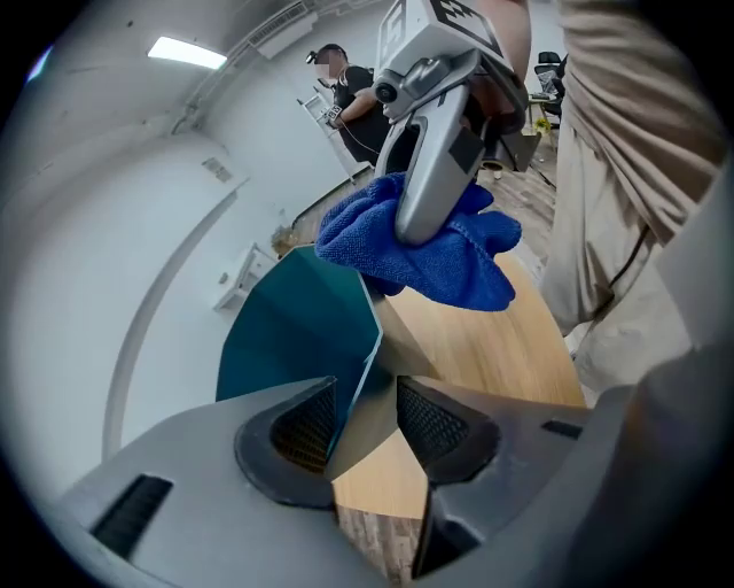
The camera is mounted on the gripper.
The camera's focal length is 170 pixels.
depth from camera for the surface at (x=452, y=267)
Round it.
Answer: 0.1 m.
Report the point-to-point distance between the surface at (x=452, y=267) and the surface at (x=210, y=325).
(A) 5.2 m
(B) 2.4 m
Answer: (B)
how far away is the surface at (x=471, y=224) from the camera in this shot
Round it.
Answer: 0.1 m.
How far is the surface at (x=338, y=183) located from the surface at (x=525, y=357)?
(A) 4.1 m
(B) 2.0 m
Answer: (A)
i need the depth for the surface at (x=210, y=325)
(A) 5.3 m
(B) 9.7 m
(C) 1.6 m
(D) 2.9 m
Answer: (C)
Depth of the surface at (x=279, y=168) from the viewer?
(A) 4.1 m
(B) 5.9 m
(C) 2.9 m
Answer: (C)
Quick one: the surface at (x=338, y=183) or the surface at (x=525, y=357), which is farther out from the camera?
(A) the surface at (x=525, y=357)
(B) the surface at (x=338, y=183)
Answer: (B)
